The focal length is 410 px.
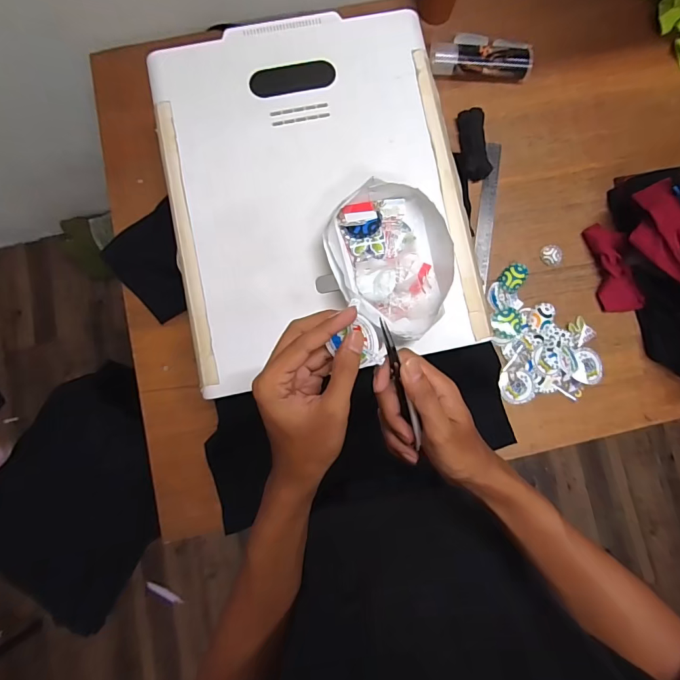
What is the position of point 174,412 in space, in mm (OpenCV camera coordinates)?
(-282, 122, 727)

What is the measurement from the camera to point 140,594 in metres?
1.448

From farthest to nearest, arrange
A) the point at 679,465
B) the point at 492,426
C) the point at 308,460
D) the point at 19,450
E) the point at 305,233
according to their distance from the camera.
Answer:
the point at 679,465
the point at 19,450
the point at 492,426
the point at 305,233
the point at 308,460

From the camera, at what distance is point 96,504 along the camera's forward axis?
3.296 ft

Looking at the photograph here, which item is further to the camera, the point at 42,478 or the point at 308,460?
the point at 42,478

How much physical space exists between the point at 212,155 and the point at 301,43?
212 mm

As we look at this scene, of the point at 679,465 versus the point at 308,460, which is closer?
the point at 308,460

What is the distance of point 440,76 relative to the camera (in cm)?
74.5

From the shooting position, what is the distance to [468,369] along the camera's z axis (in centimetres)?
71.0

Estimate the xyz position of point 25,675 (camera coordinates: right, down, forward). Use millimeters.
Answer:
(-1019, 1084, 1447)

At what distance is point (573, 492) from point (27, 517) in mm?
1594

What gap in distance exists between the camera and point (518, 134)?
2.425ft

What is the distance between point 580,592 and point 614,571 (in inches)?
1.29

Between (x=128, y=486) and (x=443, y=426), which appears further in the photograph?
(x=128, y=486)

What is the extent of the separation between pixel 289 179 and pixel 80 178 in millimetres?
1513

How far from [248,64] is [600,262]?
0.663 m

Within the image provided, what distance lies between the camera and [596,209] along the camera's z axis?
72.4cm

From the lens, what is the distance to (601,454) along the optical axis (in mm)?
1453

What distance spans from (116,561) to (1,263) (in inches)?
49.96

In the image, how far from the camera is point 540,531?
0.352 metres

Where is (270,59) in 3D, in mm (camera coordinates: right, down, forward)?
(-101, -407, 581)

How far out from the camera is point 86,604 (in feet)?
3.191

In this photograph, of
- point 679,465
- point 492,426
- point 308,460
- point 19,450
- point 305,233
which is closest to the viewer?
point 308,460
